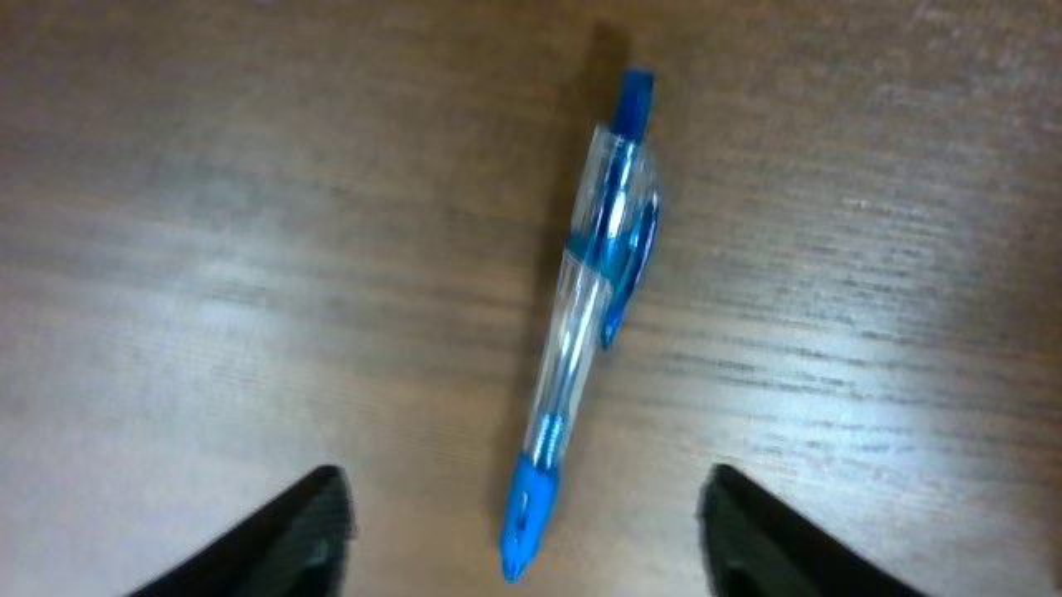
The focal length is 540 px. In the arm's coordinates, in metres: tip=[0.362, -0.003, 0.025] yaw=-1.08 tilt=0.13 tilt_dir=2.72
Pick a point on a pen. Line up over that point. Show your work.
Pen: pixel (618, 201)
Going straight down, the gripper lands at: (543, 376)
Offset right in the picture ~ 0.012 m
Offset up in the picture ~ 0.044 m
Picture right, in the arm's axes = (cos(yaw), sin(yaw)) = (cos(-1.08), sin(-1.08)) = (0.471, -0.882)
Picture up, in the arm's axes = (-sin(yaw), cos(yaw)) = (0.882, 0.471)
Move = offset right * picture right + offset up * picture up = 0.012 * (0.471, -0.882) + 0.044 * (0.882, 0.471) = (0.044, 0.010) m
Goal = tip + move = (0.362, -0.003) + (0.044, 0.010) = (0.406, 0.007) m
Distance to move = sqrt(0.044**2 + 0.010**2) = 0.045 m
Lined up to begin with (within 0.02 m)? 0.045 >= 0.02, so no
